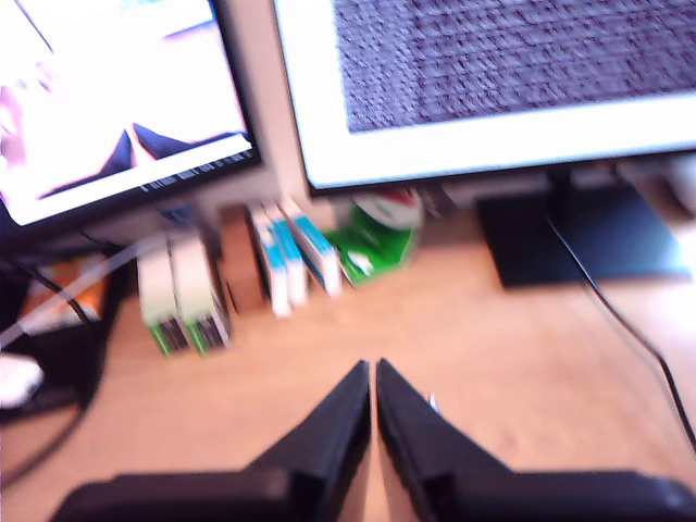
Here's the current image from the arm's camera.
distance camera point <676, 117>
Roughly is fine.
0.42 m

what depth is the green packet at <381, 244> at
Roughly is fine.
0.56 m

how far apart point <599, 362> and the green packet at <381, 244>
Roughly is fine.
0.25 m

